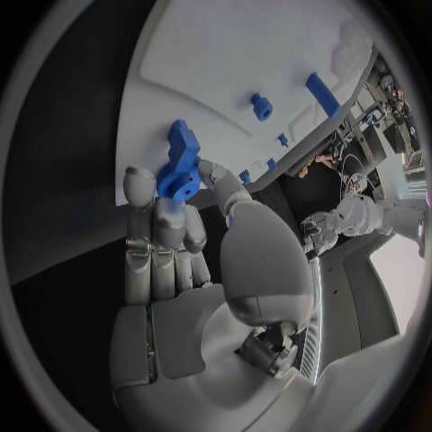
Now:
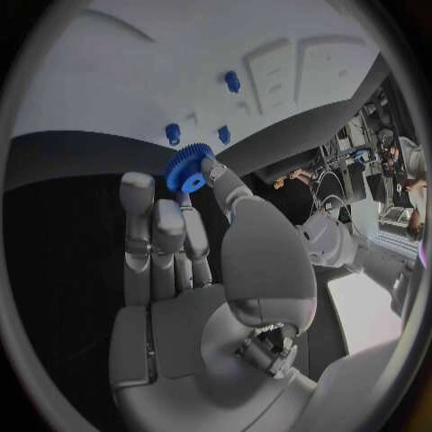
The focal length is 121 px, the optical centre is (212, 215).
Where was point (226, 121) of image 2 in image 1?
[272, 155]
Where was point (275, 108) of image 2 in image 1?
[302, 135]
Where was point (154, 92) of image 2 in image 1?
[242, 158]
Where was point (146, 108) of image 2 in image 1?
[234, 167]
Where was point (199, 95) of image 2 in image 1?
[263, 150]
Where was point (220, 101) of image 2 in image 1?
[272, 148]
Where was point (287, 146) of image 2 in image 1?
[308, 145]
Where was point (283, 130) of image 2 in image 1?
[305, 139]
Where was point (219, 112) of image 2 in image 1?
[270, 153]
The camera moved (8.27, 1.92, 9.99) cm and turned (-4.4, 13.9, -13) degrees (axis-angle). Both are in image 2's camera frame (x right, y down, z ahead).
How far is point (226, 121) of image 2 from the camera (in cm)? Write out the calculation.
Match in image 1: (272, 155)
Lens distortion: too large to triangulate
Depth ≈ 18.0 cm
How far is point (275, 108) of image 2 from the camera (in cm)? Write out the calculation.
Match in image 1: (302, 135)
Lens distortion: too large to triangulate
Depth ≈ 16.1 cm
